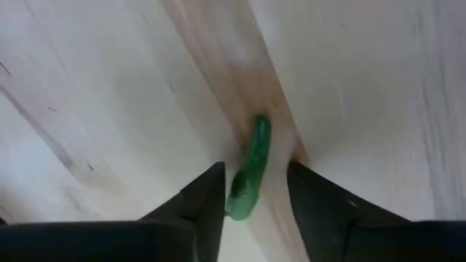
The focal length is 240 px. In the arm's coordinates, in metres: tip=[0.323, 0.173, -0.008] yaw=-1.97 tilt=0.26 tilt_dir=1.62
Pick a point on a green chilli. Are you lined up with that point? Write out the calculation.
Green chilli: at (250, 175)
Spot straight below the gripper: (257, 174)
Error right in the picture ≈ -0.001 m
Error up in the picture ≈ 0.009 m
Picture right, in the arm's axes = (cos(yaw), sin(yaw)) = (cos(-1.97), sin(-1.97)) = (-0.389, -0.921)
Picture up, in the arm's axes = (-sin(yaw), cos(yaw)) = (0.921, -0.389)
Move = error right * picture right + error up * picture up = -0.001 * (-0.389, -0.921) + 0.009 * (0.921, -0.389) = (0.009, -0.003) m
Target = tip + move = (0.323, 0.173) + (0.009, -0.003) = (0.332, 0.170) m
Distance to move = sqrt(0.009^2 + (-0.003)^2) = 0.009 m
Lined up (within 0.02 m)? 0.009 < 0.02, so yes
